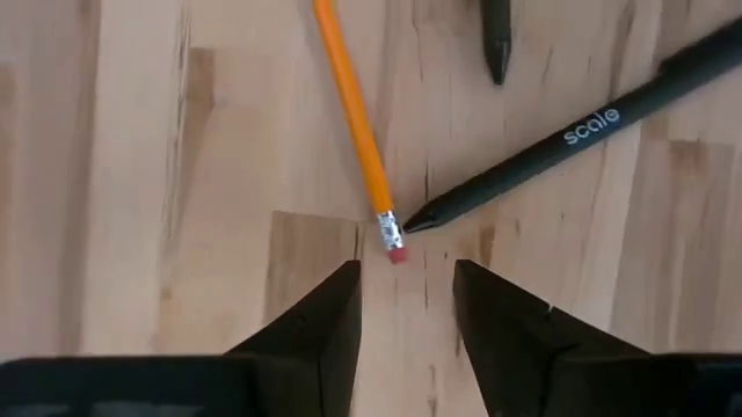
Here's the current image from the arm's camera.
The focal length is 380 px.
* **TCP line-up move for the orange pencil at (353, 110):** left: 2.0cm, up: 4.1cm
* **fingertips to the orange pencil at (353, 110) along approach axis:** 4.8cm
